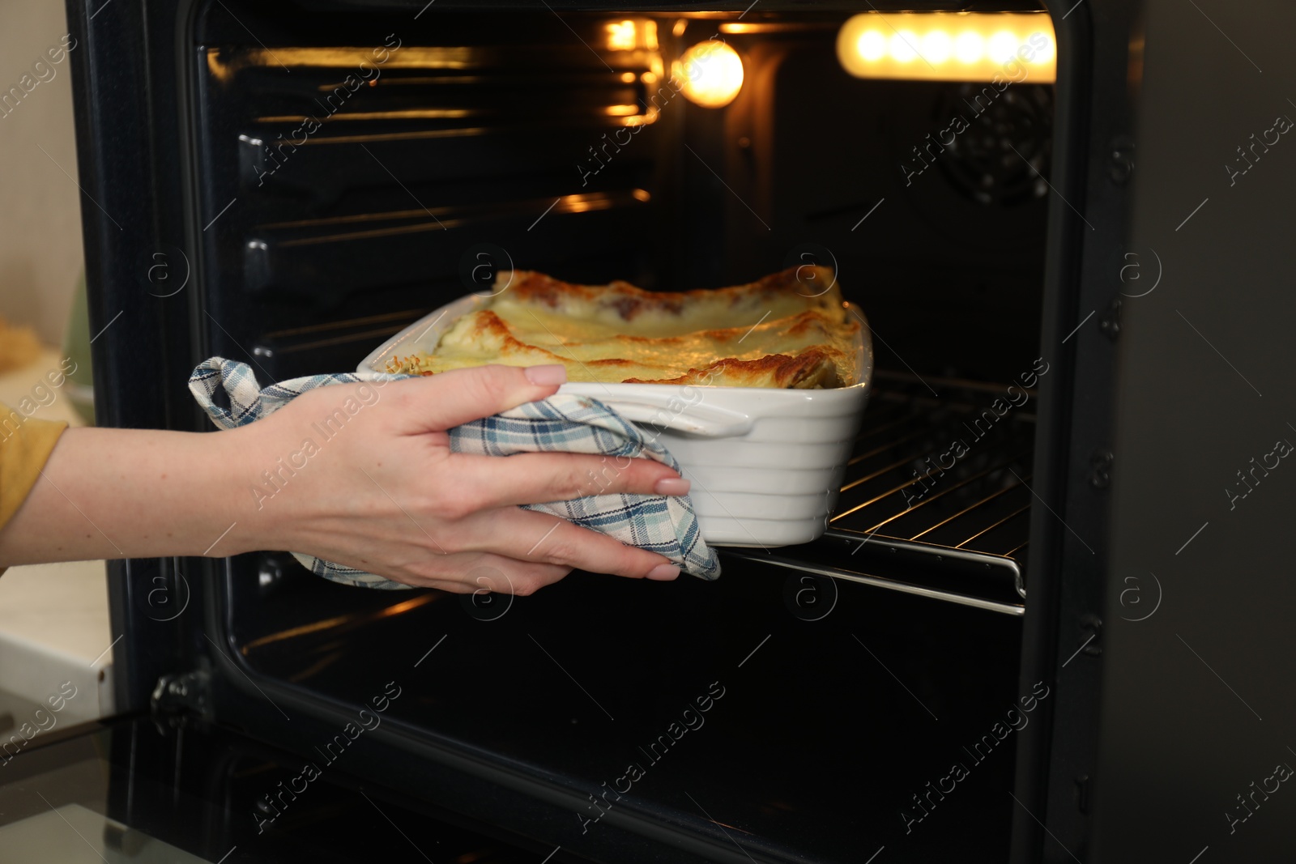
(1) Farther one, the oven rack at column 931, row 496 or the blue plaid towel at column 496, row 440?
Solution: oven rack
(2) How far off is the white ceramic baking dish at column 721, row 438 from whoever took this picture? I need it in mm. Leave out the unit.
Solution: 724
